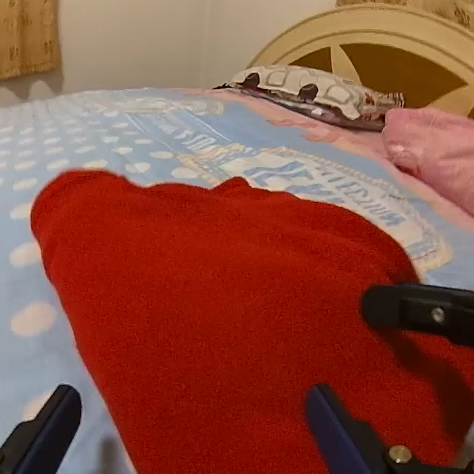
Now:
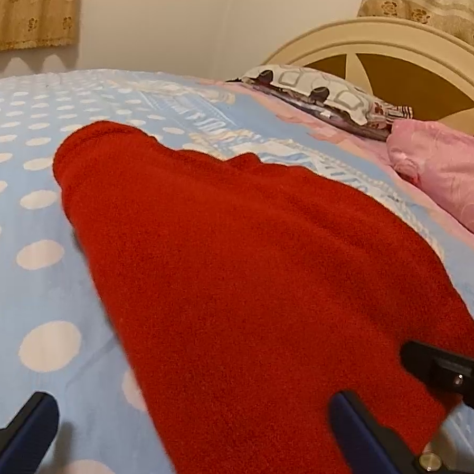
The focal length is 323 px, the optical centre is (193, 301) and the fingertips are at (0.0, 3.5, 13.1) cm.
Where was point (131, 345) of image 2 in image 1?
[118, 411]
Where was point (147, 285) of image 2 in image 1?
[132, 345]
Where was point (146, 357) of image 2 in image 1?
[132, 422]
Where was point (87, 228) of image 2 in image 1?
[68, 289]
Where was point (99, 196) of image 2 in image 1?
[77, 252]
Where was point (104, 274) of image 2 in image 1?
[87, 339]
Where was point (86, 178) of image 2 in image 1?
[63, 234]
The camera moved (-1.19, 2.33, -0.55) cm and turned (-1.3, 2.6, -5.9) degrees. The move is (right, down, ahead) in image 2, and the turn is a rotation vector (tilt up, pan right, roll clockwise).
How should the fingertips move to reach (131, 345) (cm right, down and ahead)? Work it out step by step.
Match in image 1: (118, 411)
Lens distortion: too large to triangulate
Depth ≈ 12.6 cm
Right of the camera = (x - centre x) * depth / focal length = (131 - 193) * 12.6 / 323 = -2.4 cm
Down from the camera = (y - centre y) * depth / focal length = (345 - 301) * 12.6 / 323 = 1.7 cm
Offset = (right, down, depth) - fingertips = (-2.4, 1.7, 12.6) - (0.0, 3.5, 13.1) = (-2.4, -1.8, -0.5) cm
Between the fingers? maybe
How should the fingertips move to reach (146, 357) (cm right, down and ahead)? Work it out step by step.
Match in image 1: (132, 422)
Lens distortion: too large to triangulate
Depth ≈ 12.0 cm
Right of the camera = (x - centre x) * depth / focal length = (146 - 193) * 12.0 / 323 = -1.7 cm
Down from the camera = (y - centre y) * depth / focal length = (357 - 301) * 12.0 / 323 = 2.1 cm
Offset = (right, down, depth) - fingertips = (-1.7, 2.1, 12.0) - (0.0, 3.5, 13.1) = (-1.7, -1.4, -1.1) cm
Between the fingers? maybe
